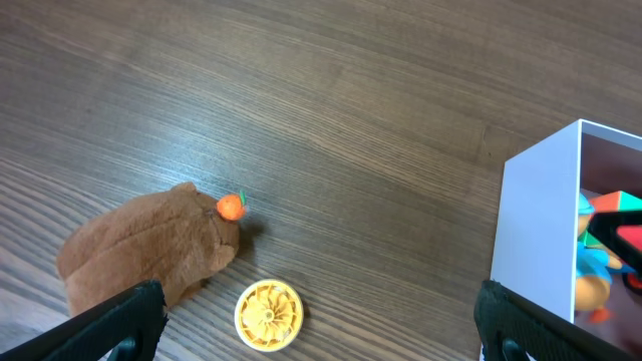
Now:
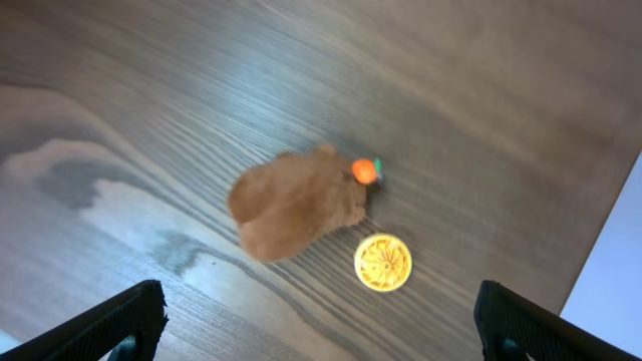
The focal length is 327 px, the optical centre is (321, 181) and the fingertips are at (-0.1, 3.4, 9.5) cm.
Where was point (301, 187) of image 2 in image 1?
[141, 221]
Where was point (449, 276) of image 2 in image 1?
[354, 321]
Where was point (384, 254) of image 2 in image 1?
[267, 302]
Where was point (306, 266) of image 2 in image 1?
[182, 338]
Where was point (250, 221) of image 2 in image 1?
[74, 272]
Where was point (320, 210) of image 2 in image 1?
[167, 247]
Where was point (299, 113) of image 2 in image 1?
[169, 164]
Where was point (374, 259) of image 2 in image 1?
[257, 310]
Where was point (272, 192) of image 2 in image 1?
[103, 232]
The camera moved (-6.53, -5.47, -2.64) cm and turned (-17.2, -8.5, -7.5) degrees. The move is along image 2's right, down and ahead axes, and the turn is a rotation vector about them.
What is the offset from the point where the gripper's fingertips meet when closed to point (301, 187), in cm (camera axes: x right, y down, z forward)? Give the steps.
Same point in image 1: (141, 221)
Lens distortion: small
Without the rotation = (141, 221) rotated by (17.2, 8.5, 7.5) degrees = (200, 103)
Parallax in x = 200 - 301 = -101 px
Pixels from centre = 200 - 321 = -121 px
Depth = (focal length × move right - pixels from centre × move ahead) / parallax = (327 × (-6.53) - (-121) × (-2.64)) / (-101) = (-2135.31 - 319.44) / (-101) = -2454.75 / (-101) = 24.3 cm
Right of the camera = (x - centre x) × depth / focal length = (301 - 321) × 24.3 / 327 = -1.5 cm
Down from the camera = (y - centre y) × depth / focal length = (187 - 181) × 24.3 / 327 = 0.4 cm
From the fingertips = (right, down, depth) - fingertips = (-1.5, 0.4, 24.3) - (-0.1, 3.4, 9.5) = (-1.4, -3.0, 14.8) cm
Would the fingertips close on that exact spot? no
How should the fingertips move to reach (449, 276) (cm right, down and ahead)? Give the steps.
Same point in image 1: (354, 321)
Lens distortion: small
Without the rotation = (354, 321) rotated by (17.2, 8.5, 7.5) degrees = (388, 223)
Parallax in x = 388 - 449 = -61 px
Pixels from centre = 388 - 321 = 67 px
Depth = (focal length × move right - pixels from centre × move ahead) / parallax = (327 × (-6.53) - 67 × (-2.64)) / (-61) = (-2135.31 - (-176.88)) / (-61) = -1958.43 / (-61) = 32.1 cm
Right of the camera ≈ 12.7 cm
Down from the camera ≈ 9.4 cm
From the fingertips = (right, down, depth) - fingertips = (12.7, 9.4, 32.1) - (-0.1, 3.4, 9.5) = (12.8, 6.0, 22.6) cm
Would the fingertips close on that exact spot? no
